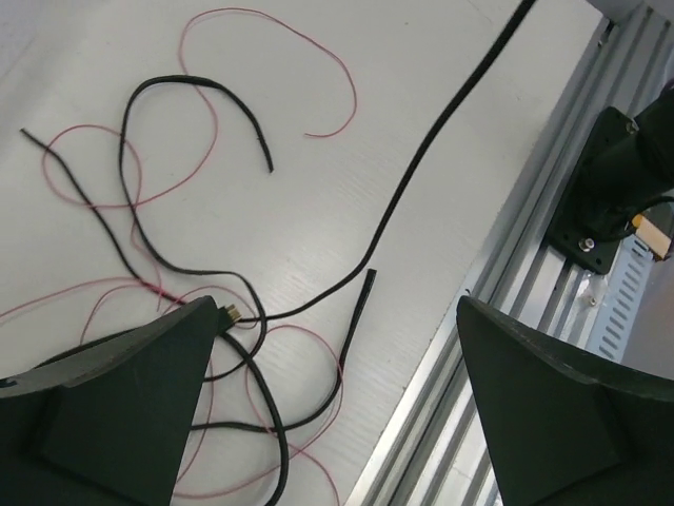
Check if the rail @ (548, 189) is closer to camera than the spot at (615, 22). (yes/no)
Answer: Yes
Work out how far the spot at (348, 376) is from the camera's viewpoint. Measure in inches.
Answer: 12.3
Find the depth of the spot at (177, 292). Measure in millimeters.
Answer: 298
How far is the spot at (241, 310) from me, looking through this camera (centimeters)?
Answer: 30.6
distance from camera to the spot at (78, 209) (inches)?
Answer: 11.6
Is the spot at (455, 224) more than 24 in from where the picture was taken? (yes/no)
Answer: No
